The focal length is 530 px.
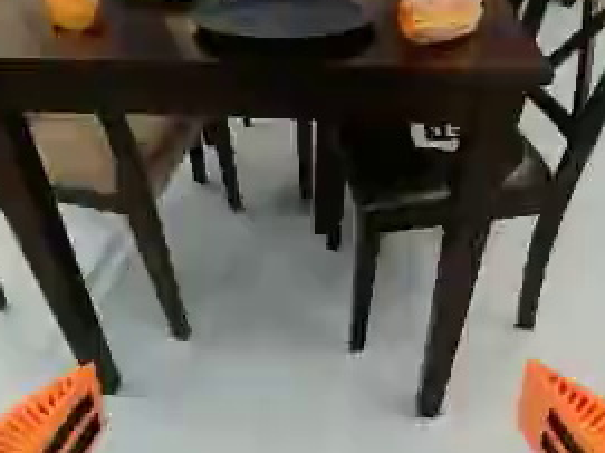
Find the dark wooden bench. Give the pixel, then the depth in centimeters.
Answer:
(110, 45), 69.1 centimeters

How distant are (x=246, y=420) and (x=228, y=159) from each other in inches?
31.89

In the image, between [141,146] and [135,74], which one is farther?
[141,146]

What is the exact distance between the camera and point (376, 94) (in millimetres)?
657

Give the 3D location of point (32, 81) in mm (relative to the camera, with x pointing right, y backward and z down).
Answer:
(-336, -684, -179)

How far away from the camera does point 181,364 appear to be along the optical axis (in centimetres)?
118.7

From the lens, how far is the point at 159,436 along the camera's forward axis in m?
1.046

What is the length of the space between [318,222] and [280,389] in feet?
1.778

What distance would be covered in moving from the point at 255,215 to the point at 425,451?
0.859m

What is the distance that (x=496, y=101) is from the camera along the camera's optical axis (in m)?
0.659

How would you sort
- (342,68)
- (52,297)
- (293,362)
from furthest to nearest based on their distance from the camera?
(293,362) → (52,297) → (342,68)

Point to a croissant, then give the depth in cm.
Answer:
(443,10), 65.6 cm

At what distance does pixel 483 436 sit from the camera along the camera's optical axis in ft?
3.407

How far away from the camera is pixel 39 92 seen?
692 mm

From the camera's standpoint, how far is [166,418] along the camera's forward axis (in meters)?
1.078

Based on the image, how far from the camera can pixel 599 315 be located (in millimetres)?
1285

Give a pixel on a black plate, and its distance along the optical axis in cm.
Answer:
(280, 14), 78.1 cm

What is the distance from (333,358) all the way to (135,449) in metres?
0.462

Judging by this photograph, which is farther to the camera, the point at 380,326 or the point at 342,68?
the point at 380,326

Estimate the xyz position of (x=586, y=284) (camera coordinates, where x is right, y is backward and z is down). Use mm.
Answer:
(746, -1376, 154)
